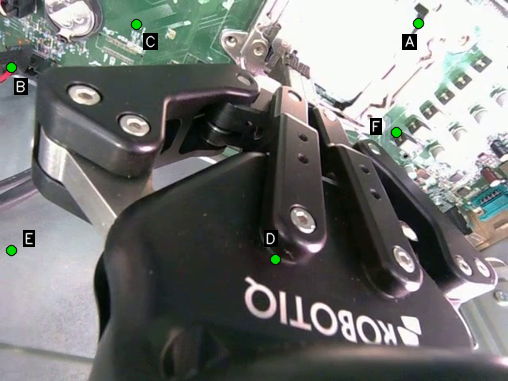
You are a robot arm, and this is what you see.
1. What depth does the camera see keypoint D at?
6.2 centimeters
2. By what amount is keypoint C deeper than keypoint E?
3.9 centimeters
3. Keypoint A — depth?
13.6 centimeters
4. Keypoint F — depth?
18.2 centimeters
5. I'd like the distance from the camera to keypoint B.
13.4 centimeters
